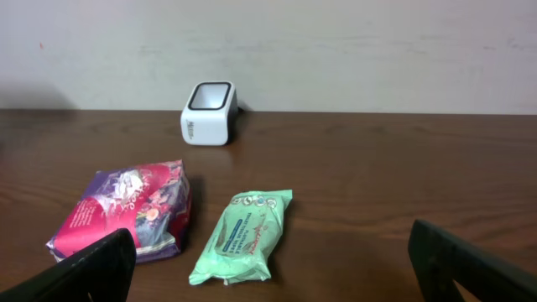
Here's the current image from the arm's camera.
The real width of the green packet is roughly 6.4 cm.
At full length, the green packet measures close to 10.7 cm.
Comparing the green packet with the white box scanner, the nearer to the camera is the green packet.
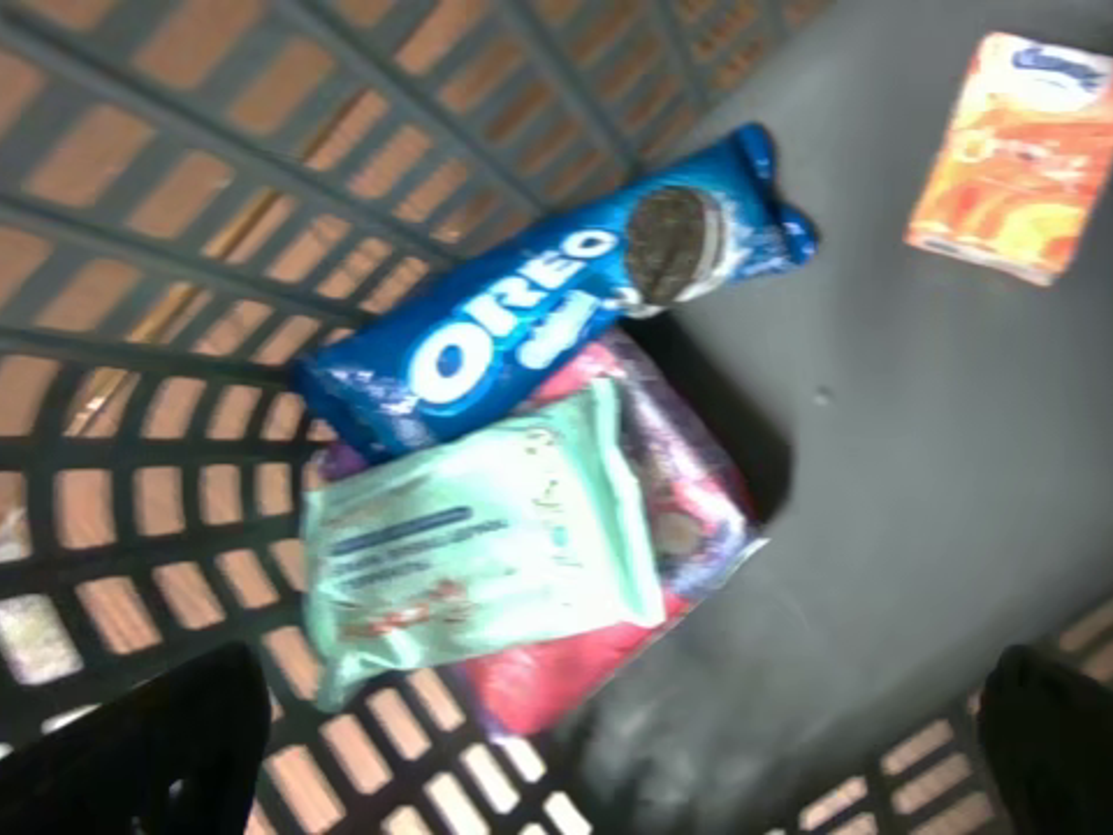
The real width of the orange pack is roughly 5.4 cm.
